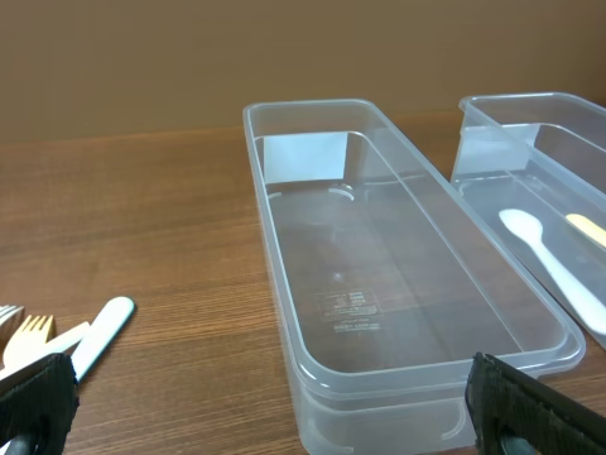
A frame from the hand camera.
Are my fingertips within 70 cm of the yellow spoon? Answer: Yes
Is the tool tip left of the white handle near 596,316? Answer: Yes
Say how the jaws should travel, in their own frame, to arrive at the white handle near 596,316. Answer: 23.9 cm right, 11.8 cm down, 17.0 cm forward
